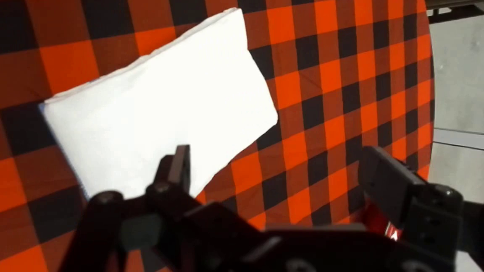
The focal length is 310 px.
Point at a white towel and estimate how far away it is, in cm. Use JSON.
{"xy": [188, 97], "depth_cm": 31.2}
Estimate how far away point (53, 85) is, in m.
0.256
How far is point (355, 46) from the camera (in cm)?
44.6
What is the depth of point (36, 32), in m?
0.246
